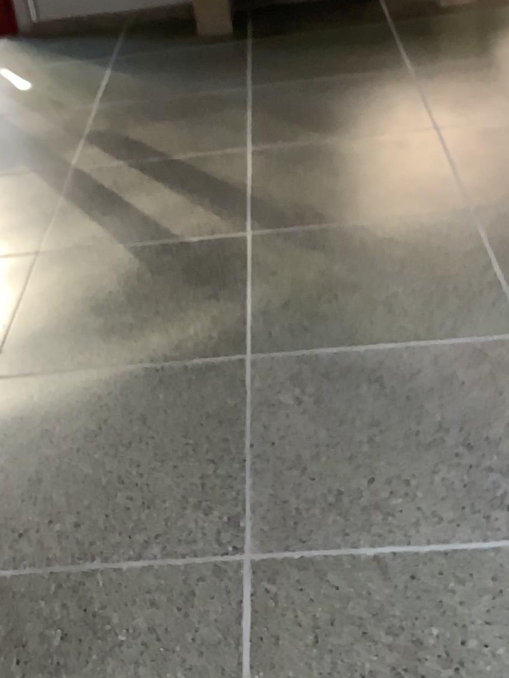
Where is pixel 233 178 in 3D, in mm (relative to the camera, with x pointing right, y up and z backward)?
(-74, 567, -3435)

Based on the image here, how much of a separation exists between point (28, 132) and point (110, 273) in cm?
138

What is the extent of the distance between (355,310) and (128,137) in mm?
1630

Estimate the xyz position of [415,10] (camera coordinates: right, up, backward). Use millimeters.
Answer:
(798, 1627, -4797)

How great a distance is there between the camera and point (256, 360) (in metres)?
2.50

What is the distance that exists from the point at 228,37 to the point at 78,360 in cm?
277

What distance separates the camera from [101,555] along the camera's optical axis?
2.00 meters

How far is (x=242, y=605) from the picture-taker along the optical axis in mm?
1861

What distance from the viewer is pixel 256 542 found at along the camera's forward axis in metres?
1.99

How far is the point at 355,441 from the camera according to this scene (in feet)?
7.26

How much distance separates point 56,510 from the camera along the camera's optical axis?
6.96 feet

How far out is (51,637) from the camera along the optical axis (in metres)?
1.84

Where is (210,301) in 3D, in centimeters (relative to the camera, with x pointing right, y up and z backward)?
(-12, 11, -276)

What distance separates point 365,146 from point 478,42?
3.89 feet

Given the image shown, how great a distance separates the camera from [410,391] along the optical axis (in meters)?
2.34

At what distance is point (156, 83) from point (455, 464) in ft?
9.27

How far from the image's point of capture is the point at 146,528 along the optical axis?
205 cm
